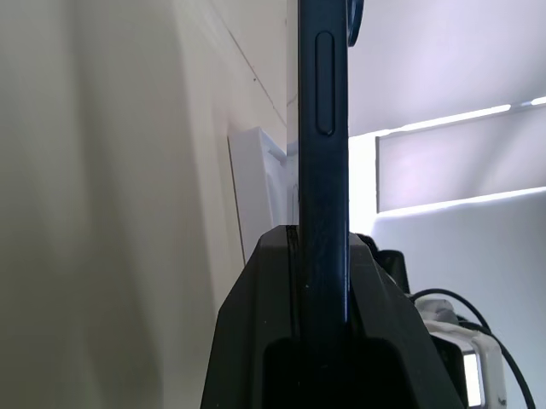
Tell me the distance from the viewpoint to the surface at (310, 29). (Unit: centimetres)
6.6 centimetres.

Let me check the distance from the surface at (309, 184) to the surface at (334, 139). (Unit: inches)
0.4 inches.

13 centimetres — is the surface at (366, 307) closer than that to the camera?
Yes.

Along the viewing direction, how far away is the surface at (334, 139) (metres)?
0.064 metres.

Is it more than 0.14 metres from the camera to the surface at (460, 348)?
Yes.

